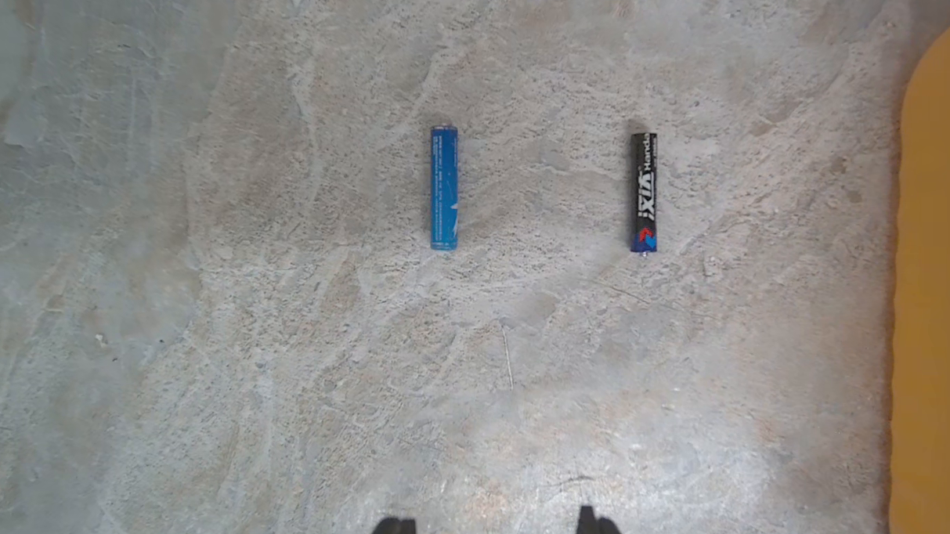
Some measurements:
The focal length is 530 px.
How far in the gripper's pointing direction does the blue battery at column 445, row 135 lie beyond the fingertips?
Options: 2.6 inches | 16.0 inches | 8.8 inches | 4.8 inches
4.8 inches
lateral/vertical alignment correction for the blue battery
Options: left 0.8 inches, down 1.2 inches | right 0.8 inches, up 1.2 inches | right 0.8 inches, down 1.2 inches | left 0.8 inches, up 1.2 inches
left 0.8 inches, up 1.2 inches
